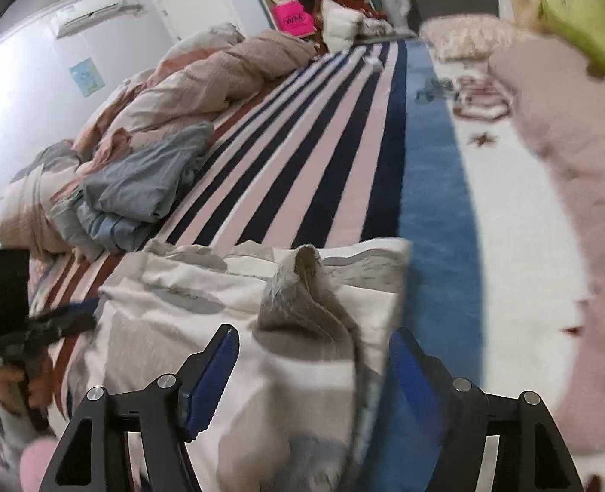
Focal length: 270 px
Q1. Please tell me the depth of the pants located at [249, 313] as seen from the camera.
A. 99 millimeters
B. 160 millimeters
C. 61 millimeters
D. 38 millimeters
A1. B

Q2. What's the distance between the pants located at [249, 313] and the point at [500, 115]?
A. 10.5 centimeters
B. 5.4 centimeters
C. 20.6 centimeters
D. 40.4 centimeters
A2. D

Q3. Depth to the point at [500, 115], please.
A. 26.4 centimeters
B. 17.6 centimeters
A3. A

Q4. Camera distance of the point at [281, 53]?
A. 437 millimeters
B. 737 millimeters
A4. B

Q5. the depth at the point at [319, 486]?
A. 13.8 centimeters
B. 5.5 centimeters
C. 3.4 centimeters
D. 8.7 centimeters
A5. D

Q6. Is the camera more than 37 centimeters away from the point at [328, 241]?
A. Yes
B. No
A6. B

